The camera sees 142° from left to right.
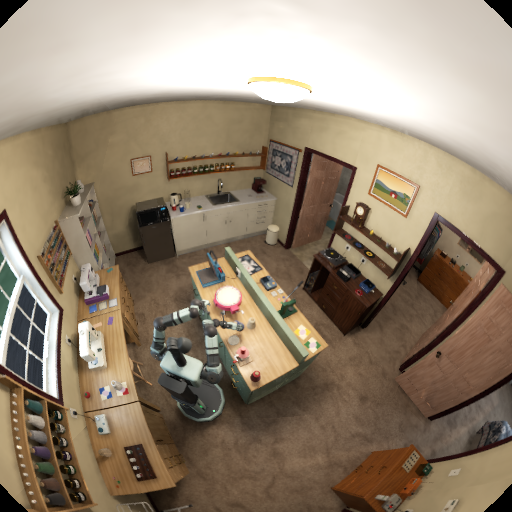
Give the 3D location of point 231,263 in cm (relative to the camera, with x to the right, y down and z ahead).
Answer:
(-27.9, 8.5, 233.7)

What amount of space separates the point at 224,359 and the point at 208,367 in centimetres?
98.5

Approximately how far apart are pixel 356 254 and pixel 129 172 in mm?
3819

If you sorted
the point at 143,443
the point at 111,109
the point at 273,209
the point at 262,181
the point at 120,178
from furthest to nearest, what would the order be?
1. the point at 273,209
2. the point at 262,181
3. the point at 120,178
4. the point at 111,109
5. the point at 143,443

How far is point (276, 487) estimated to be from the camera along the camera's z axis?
3.786 ft

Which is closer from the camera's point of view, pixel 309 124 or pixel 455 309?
pixel 455 309

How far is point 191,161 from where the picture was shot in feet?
10.830

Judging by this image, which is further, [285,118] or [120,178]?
[285,118]

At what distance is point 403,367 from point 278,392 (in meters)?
1.917

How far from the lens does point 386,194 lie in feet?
6.728

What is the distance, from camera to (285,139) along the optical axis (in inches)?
130.12

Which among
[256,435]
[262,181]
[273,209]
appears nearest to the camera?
[256,435]

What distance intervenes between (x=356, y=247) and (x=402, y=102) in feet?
7.245

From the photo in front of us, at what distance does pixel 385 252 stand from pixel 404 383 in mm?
1920

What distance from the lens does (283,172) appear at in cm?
359.8

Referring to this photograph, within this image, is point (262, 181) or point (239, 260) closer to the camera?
point (239, 260)

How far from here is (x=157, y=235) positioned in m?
3.228

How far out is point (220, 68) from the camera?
0.555 meters

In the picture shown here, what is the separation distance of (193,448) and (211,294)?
1777mm

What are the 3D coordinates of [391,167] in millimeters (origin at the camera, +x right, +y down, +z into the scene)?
(1571, -1026, 1882)

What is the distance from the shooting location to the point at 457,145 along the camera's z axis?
0.653 meters

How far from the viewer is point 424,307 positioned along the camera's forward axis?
10.663 ft

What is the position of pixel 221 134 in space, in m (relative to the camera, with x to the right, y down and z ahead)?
(-0.622, -2.190, 3.244)
